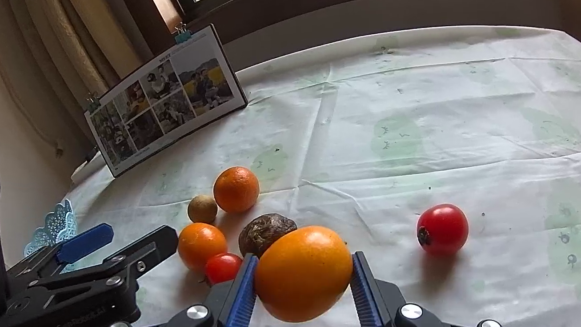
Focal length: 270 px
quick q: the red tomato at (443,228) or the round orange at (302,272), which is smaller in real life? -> red tomato
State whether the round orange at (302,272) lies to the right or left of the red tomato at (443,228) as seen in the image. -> left
